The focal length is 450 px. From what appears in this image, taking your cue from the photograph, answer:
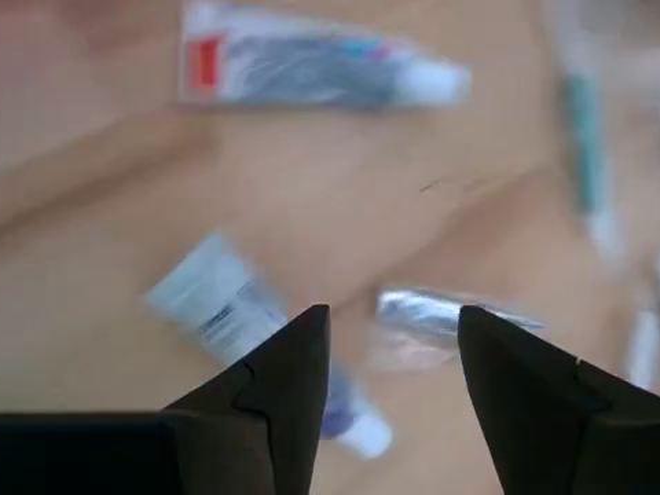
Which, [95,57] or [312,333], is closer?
[312,333]

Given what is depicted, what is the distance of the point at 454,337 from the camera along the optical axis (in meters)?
0.198

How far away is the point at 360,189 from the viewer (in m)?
0.183

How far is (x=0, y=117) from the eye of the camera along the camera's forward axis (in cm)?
14.1

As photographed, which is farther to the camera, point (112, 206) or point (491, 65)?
point (491, 65)

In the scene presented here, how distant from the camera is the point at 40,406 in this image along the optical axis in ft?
0.477

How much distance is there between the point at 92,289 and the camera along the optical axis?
150mm

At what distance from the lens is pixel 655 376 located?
9.89 inches

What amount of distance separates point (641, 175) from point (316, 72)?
0.663ft

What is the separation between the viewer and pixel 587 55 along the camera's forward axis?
227 mm

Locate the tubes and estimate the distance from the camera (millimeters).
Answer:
(314, 69), 161 millimeters

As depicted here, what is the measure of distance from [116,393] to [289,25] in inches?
5.55

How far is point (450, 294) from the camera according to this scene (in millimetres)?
199

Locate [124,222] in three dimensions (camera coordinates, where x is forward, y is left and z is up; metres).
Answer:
(0.153, 0.069, 0.008)

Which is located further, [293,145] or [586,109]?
[586,109]

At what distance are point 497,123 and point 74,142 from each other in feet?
0.569

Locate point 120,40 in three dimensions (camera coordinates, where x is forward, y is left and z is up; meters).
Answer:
(0.152, 0.069, 0.069)

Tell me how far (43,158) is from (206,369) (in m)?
0.087
